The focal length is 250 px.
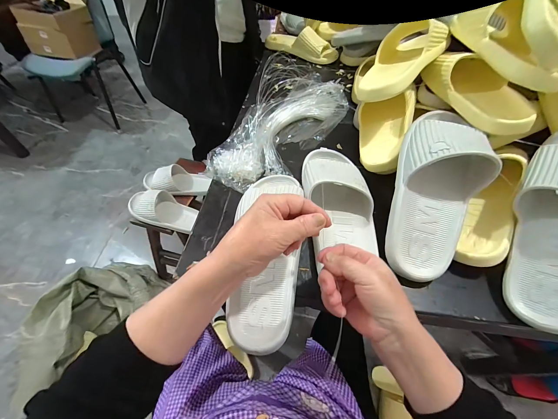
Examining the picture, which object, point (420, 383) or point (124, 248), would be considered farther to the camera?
point (124, 248)

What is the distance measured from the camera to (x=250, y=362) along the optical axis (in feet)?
3.355

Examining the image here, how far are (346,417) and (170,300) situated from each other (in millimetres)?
407

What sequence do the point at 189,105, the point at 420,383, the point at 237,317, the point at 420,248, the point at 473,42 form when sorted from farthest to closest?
the point at 189,105 > the point at 473,42 > the point at 420,248 > the point at 237,317 > the point at 420,383

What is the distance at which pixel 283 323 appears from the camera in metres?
0.298

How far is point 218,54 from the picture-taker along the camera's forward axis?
2.311ft

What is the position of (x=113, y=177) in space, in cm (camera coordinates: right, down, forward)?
(-119.0, -22.9, 177.0)

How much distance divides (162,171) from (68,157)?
1.542 m

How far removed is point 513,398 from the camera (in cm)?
96.3

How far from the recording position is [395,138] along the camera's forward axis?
1.448 feet

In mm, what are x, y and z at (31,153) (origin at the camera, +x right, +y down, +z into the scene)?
(-2002, -456, 1999)

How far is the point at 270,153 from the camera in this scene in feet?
1.604

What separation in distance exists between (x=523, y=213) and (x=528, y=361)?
2.485 ft

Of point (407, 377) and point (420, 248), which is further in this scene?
point (420, 248)

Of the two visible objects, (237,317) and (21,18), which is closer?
(237,317)

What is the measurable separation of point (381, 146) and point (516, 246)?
24.1cm

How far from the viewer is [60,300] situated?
3.233ft

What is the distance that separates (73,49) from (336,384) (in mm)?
2580

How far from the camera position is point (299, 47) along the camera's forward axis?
791 mm

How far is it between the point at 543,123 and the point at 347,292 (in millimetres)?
425

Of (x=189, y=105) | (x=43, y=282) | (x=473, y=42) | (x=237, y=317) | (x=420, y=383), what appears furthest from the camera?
(x=43, y=282)

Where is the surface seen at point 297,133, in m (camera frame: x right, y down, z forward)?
(0.042, -0.170, 0.551)

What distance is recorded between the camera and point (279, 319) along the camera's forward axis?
303 millimetres
